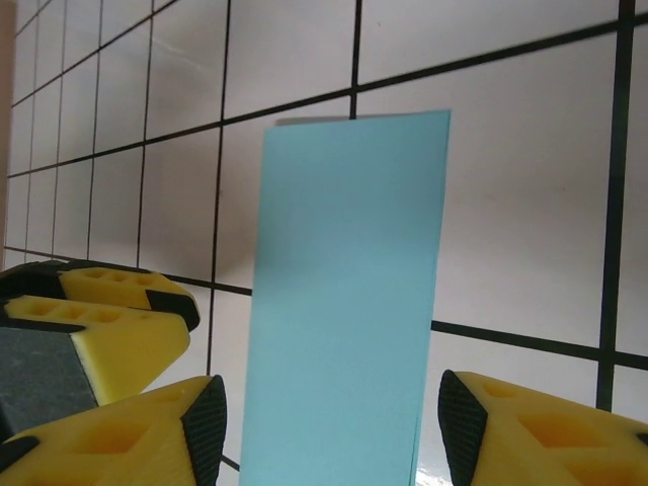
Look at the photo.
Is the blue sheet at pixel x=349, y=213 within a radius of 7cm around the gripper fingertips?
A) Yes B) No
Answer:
B
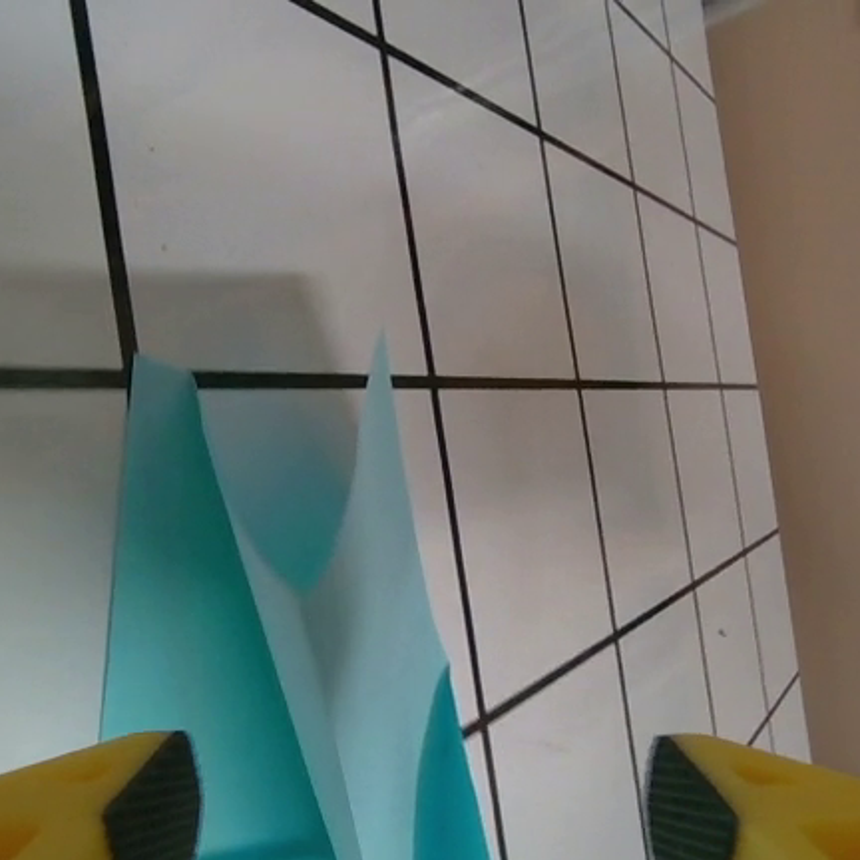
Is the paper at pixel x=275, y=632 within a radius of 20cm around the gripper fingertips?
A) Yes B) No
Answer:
A
